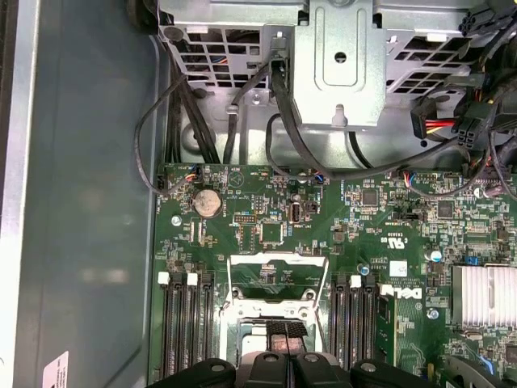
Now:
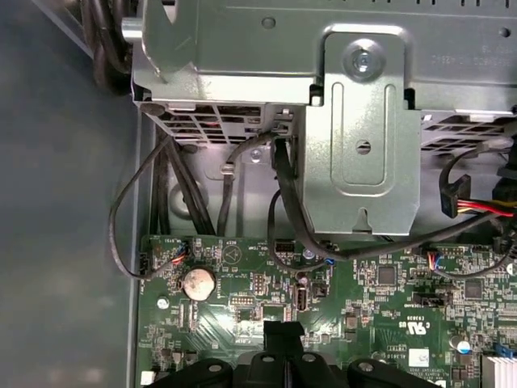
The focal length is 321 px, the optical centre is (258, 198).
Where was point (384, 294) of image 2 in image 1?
[367, 213]
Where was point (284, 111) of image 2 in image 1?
[278, 34]
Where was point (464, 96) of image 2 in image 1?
[421, 19]
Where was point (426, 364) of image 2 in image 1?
[405, 275]
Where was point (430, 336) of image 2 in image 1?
[408, 250]
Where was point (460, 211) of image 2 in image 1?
[428, 132]
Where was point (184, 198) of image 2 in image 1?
[194, 134]
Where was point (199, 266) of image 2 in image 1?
[208, 188]
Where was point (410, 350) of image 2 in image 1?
[391, 262]
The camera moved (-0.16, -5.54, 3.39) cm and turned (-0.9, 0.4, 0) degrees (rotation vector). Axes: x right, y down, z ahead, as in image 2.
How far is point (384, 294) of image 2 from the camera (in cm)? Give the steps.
Match in image 1: (367, 213)
Lens distortion: small
Without the rotation = (367, 213) rotated by (0.9, -0.4, 0) degrees = (364, 208)
Shift in y = 208 − 294 = -86 px
Pixels from centre = 208 − 198 = 10 px
Depth = (focal length × move down − pixels from centre × move ahead) / shift = (321 × (-5.54) − 10 × 3.39) / (-86) = (-1778.34 − 33.9) / (-86) = -1812.24 / (-86) = 21.1 cm
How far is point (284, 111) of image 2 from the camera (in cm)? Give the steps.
Match in image 1: (278, 34)
Lens distortion: small
Without the rotation = (278, 34) rotated by (0.9, -0.4, 0) degrees = (276, 28)
Shift in y = 28 − 111 = -83 px
Pixels from centre = 28 − 198 = -170 px
Depth = (focal length × move down − pixels from centre × move ahead) / shift = (321 × (-5.54) − (-170) × 3.39) / (-83) = (-1778.34 − (-576.3)) / (-83) = -1202.04 / (-83) = 14.5 cm
